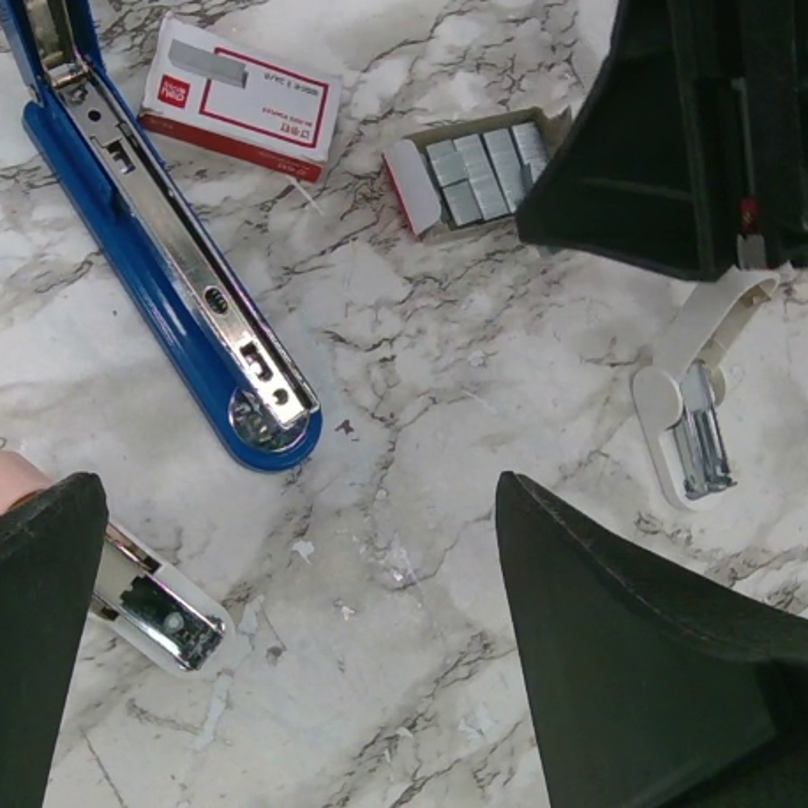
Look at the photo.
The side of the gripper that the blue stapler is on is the left.
